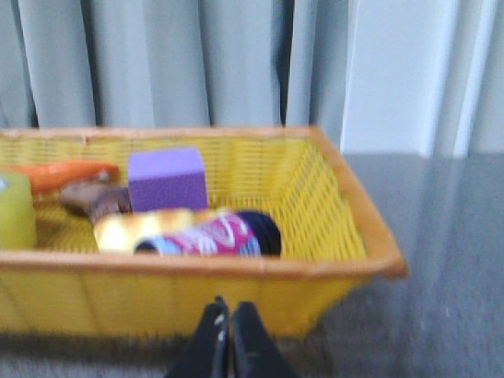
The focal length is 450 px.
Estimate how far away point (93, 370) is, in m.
0.24
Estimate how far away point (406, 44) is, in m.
0.59
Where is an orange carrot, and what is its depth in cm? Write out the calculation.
Location: (48, 177)
Opposite edges: (60, 161), (62, 186)
Size in the image = √((62 - 60)² + (186 - 161)²) = 25 px
Actual size ≈ 2.4 cm
Distance from the camera = focal length × actual size / size in the image = 450 × 2.4 / 25 = 43.2 cm
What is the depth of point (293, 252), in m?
0.34
